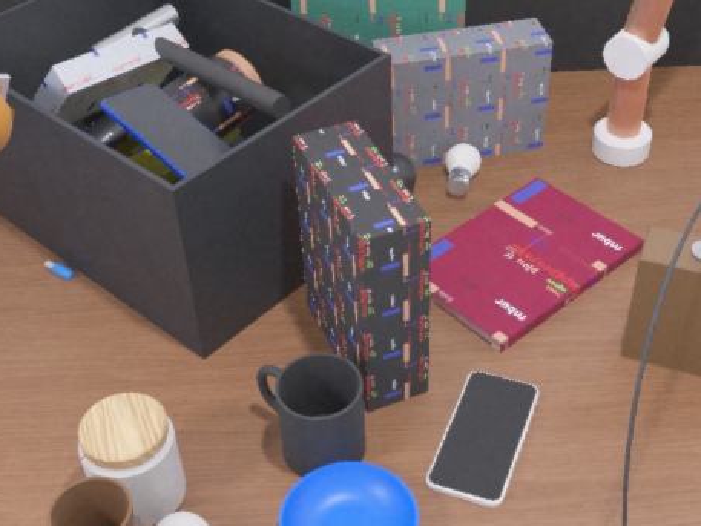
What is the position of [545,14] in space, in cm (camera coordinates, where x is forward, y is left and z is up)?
(150.8, -28.1, 35.7)

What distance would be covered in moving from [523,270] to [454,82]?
25.0cm

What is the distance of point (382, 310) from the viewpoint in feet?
3.11

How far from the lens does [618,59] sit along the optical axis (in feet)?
4.00

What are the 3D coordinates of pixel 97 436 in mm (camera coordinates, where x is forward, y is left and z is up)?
(898, 211, -145)

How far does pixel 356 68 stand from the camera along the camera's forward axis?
1148mm

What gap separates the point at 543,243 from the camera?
3.889 feet

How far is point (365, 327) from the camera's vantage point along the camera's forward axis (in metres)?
0.95

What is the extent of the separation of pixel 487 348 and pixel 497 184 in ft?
0.90

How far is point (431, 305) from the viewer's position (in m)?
1.14

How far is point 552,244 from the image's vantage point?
1.18 m

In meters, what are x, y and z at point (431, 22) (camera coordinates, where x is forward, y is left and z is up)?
(1.276, -0.099, 0.292)

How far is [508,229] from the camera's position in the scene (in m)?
1.21

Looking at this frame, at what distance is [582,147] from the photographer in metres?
1.34
